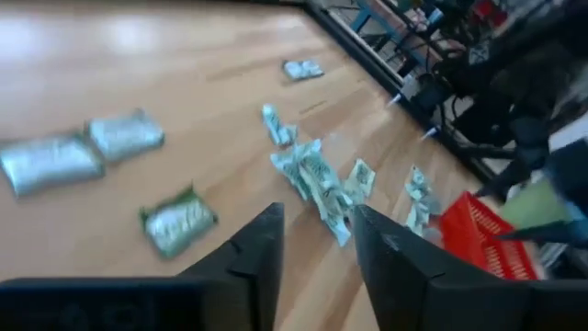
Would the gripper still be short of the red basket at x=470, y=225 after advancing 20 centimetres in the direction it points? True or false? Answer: true
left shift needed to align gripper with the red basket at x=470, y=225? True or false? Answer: false
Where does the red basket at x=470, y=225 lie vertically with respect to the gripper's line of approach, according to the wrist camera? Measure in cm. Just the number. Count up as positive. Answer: -14.5
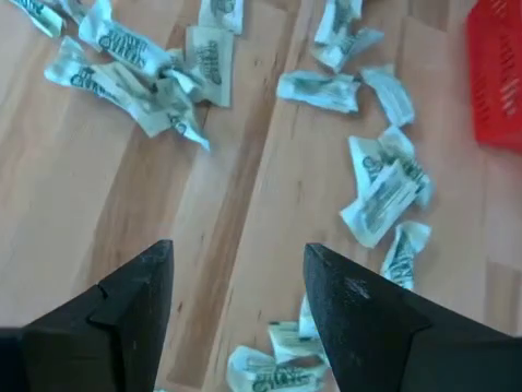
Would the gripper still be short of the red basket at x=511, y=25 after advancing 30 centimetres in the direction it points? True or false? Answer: false
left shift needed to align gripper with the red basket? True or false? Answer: false
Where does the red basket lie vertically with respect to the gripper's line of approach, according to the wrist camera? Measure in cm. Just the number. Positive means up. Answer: 8.8
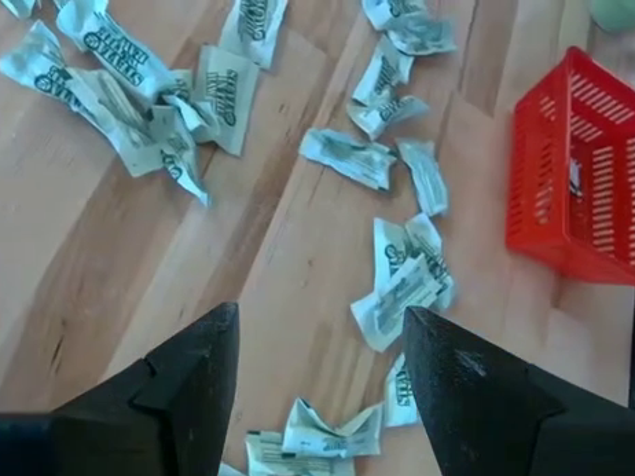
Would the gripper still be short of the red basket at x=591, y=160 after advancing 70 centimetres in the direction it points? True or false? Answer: false
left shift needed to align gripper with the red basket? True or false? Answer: false
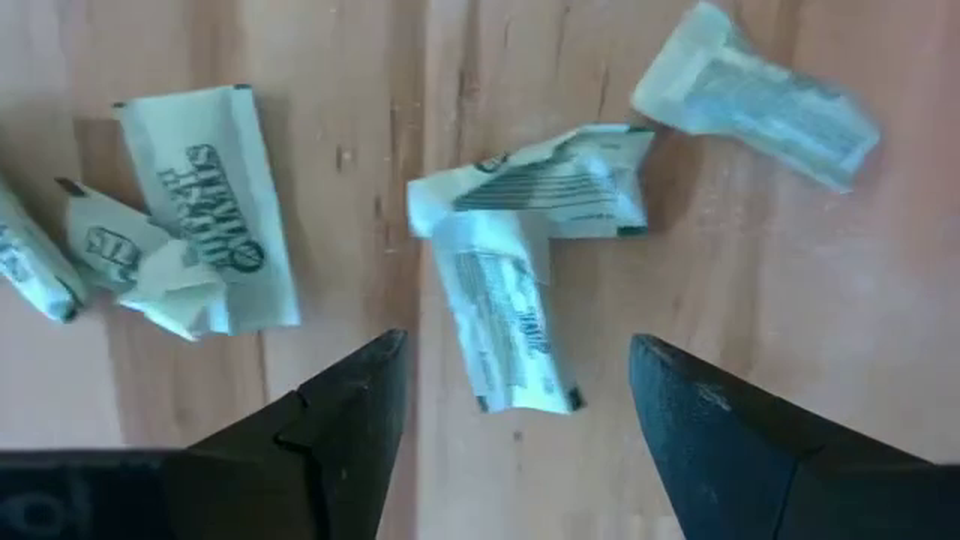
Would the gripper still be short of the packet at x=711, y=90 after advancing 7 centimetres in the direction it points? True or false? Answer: false
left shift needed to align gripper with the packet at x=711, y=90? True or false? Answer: false
